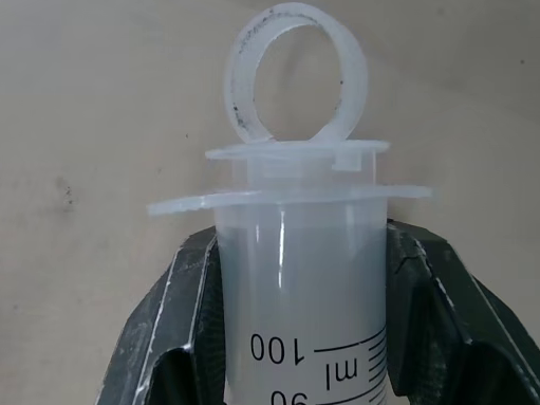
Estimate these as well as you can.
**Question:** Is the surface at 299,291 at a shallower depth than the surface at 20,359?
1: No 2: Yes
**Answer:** 2

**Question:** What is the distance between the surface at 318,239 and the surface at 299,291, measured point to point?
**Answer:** 10 mm

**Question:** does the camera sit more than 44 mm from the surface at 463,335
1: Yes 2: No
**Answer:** 1

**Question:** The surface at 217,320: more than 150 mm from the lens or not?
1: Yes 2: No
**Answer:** 2

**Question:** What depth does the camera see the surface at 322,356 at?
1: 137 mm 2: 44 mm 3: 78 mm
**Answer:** 3

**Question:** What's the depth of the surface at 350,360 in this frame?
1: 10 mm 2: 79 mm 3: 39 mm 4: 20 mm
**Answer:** 2

